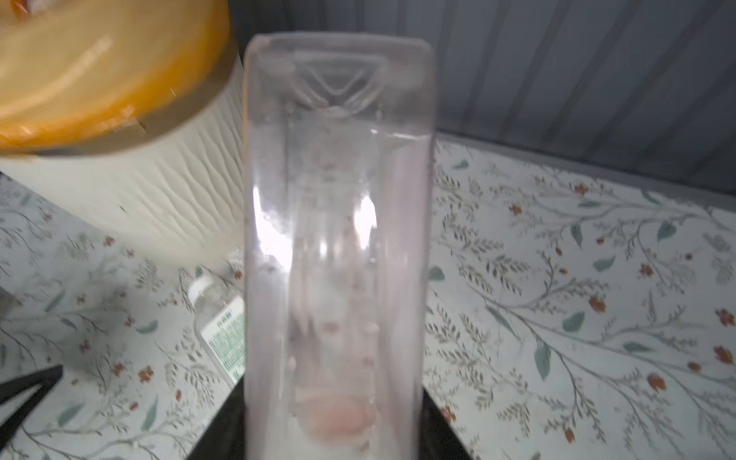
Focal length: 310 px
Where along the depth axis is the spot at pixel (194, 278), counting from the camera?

Roughly 38.8 cm

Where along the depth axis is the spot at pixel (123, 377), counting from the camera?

Roughly 33.7 cm

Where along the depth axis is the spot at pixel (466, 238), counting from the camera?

Roughly 41.8 cm

